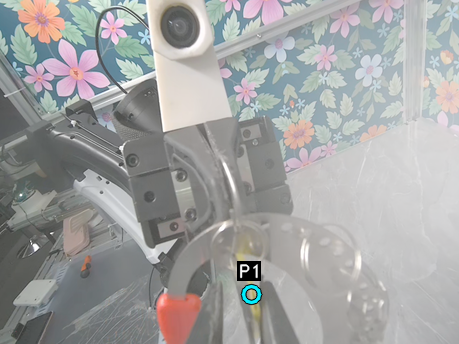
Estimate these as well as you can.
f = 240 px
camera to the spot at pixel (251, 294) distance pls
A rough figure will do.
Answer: 82 mm
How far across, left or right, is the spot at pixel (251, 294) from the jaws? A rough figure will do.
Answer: right by 5 mm
